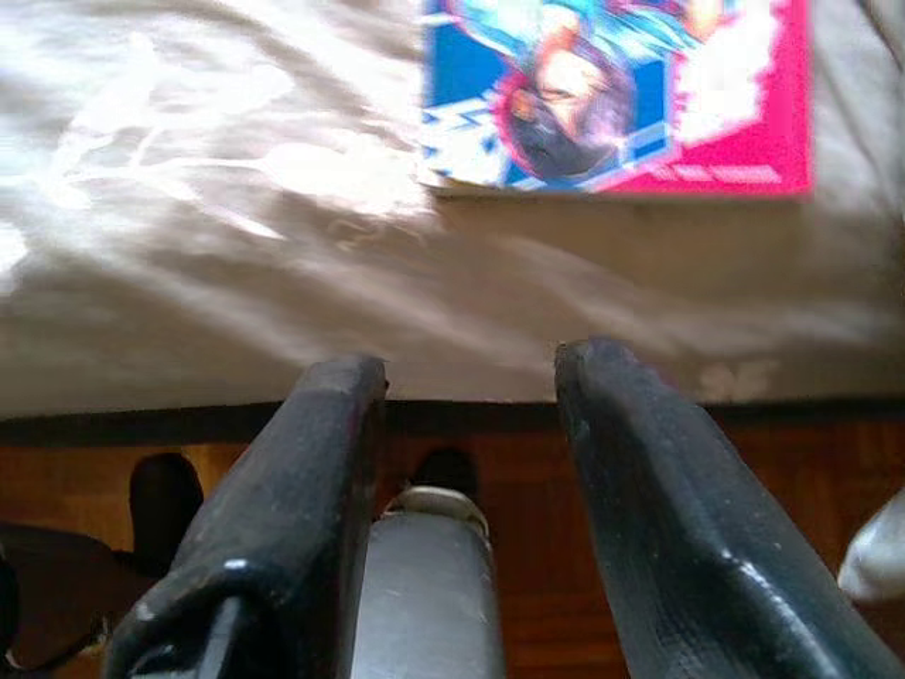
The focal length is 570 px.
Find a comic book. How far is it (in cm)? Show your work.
Location: (555, 95)
Edge pixels: (424, 98), (808, 98)
Span in pixels = 808 − 424 = 384 px
Actual span ≈ 14.9 cm
Distance = focal length × actual span / span in pixels = 570 × 14.9 / 384 = 22.1 cm
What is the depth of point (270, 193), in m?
0.23
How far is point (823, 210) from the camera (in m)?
0.23
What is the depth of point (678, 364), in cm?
25.9
